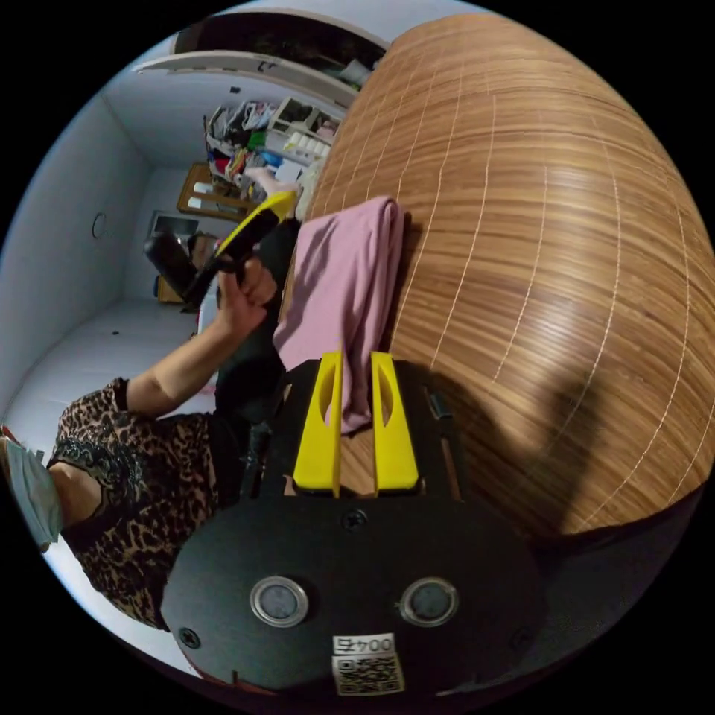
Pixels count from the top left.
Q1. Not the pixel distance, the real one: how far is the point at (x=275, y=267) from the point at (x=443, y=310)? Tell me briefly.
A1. Going straight from the point at (x=275, y=267) to the point at (x=443, y=310) covers 27.2 inches.

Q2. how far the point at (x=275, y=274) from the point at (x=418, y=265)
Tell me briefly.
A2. Between the point at (x=275, y=274) and the point at (x=418, y=265), the distance is 24.4 inches.

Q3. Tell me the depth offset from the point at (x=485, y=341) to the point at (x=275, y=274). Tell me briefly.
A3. In this image, the point at (x=275, y=274) is behind the point at (x=485, y=341) by roughly 20.1 inches.

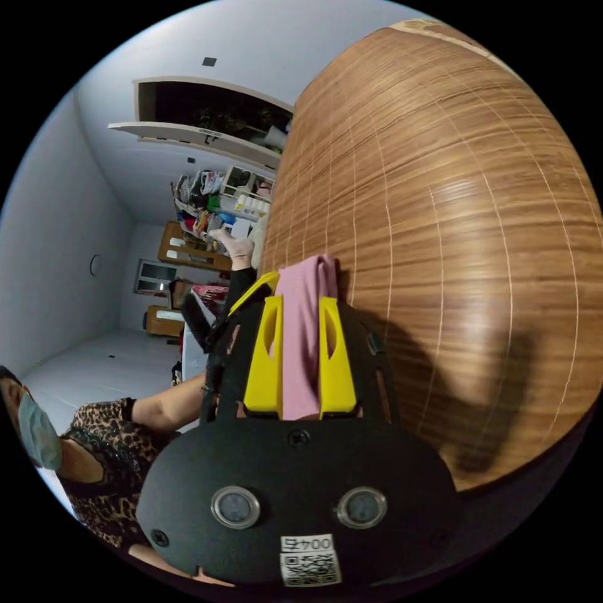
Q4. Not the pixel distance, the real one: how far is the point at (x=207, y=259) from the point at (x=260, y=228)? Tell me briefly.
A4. Going straight from the point at (x=207, y=259) to the point at (x=260, y=228) covers 184.7 inches.

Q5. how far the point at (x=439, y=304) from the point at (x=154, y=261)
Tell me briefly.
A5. Between the point at (x=439, y=304) and the point at (x=154, y=261), the distance is 254.9 inches.

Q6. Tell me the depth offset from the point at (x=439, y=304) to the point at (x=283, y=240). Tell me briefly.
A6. In this image, the point at (x=283, y=240) is behind the point at (x=439, y=304) by roughly 13.8 inches.

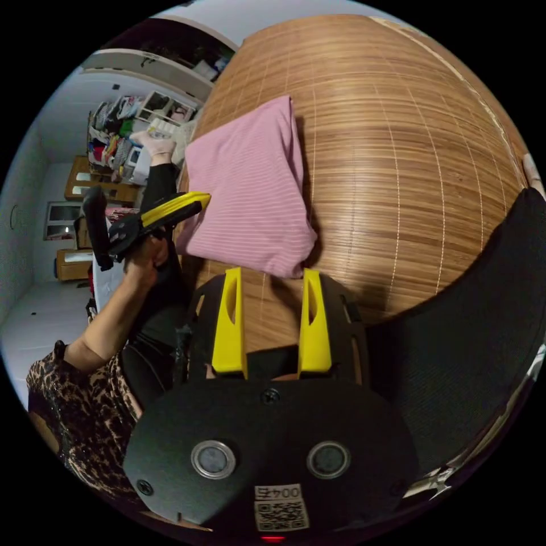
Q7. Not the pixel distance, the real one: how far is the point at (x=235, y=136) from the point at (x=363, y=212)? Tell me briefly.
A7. Going straight from the point at (x=235, y=136) to the point at (x=363, y=212) covers 11.6 inches.

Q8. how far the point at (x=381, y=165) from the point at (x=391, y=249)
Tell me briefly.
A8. Between the point at (x=381, y=165) and the point at (x=391, y=249), the distance is 5.2 inches.

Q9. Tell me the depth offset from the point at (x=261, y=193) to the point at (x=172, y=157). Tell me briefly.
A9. In this image, the point at (x=172, y=157) is behind the point at (x=261, y=193) by roughly 13.9 inches.

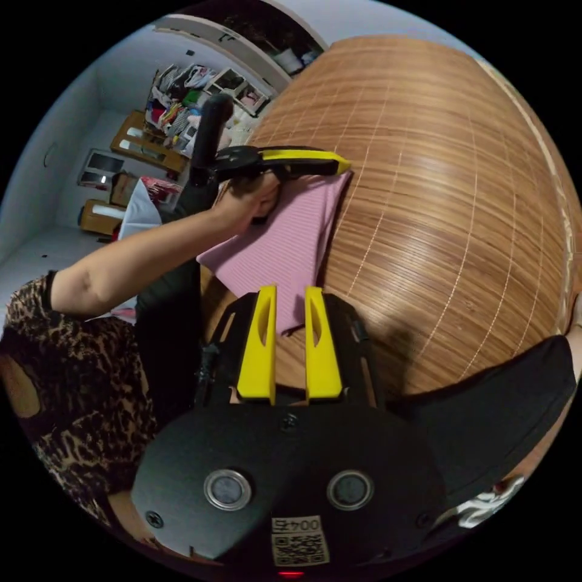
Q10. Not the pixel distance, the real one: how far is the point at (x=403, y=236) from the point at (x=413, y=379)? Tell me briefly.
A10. Going straight from the point at (x=403, y=236) to the point at (x=413, y=379) covers 8.6 inches.

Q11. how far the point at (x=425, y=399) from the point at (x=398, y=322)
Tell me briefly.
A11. Between the point at (x=425, y=399) and the point at (x=398, y=322), the distance is 5.4 inches.

